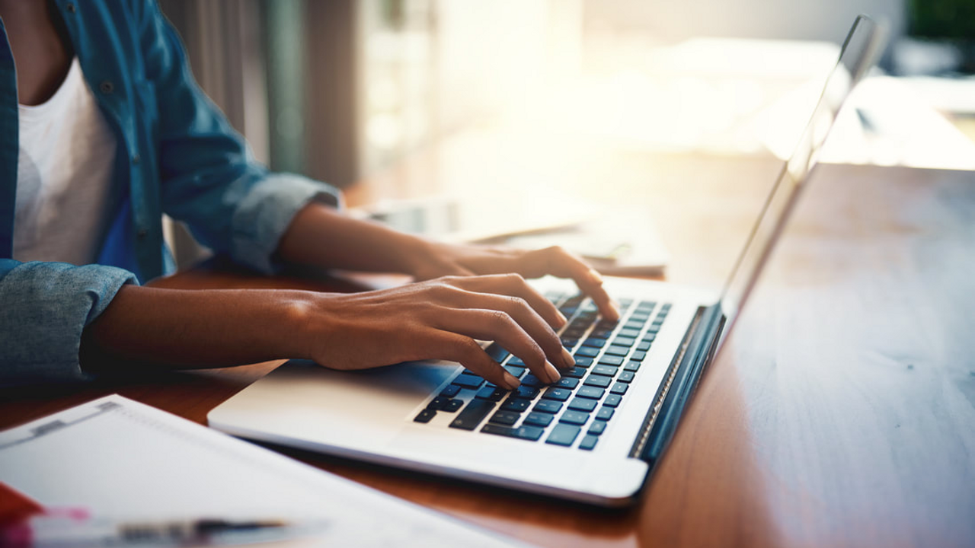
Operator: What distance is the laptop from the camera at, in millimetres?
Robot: Depth: 528 millimetres.
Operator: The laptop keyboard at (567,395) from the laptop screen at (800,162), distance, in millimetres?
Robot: Somewhere around 229 millimetres.
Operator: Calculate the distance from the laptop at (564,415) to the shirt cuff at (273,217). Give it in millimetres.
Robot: I'd say 375 millimetres.
